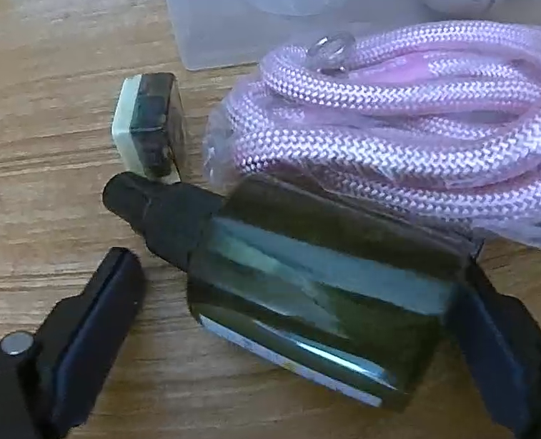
What's the camera's distance to pixel column 427, row 125? Use metres.
=> 0.12m.
Along the viewing direction, how far away is pixel column 23, row 6? Use metres.
=> 0.22m.
Depth reading at pixel column 404, row 149? Use metres.
=> 0.10m.
Is the gap between the camera and pixel column 251, row 167 smaller than 0.05m? Reply YES or NO.
=> NO.
Find the distance between pixel column 132, row 145 and pixel column 527, row 175. Use metres.
=> 0.10m.
Which one is closer to the lens, pixel column 527, row 175 or pixel column 132, row 145, in this image?
=> Pixel column 527, row 175.
What is the distance between the camera and pixel column 93, row 232? Use metres.
=> 0.14m.
Tell me the distance between pixel column 251, row 167 and pixel column 23, row 6. Use metres.
=> 0.21m.
